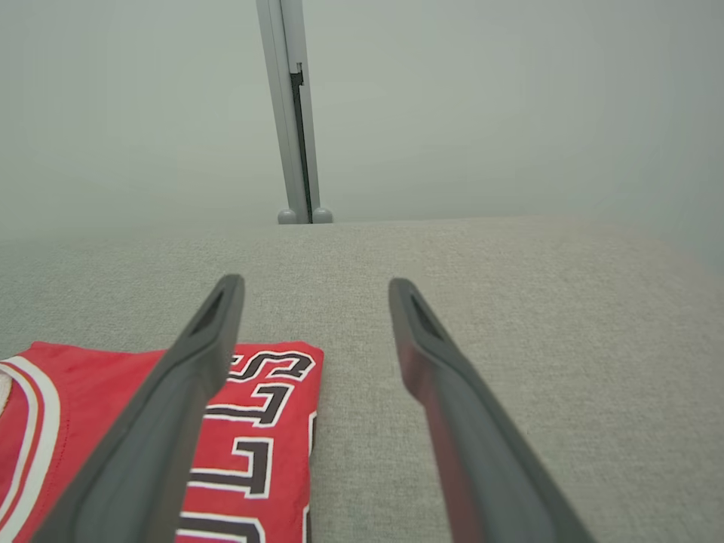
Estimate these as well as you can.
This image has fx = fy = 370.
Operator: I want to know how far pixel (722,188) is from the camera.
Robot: Roughly 26.8 inches.
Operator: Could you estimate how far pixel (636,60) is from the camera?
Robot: Roughly 22.4 inches.
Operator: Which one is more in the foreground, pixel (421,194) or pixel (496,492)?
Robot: Pixel (496,492).
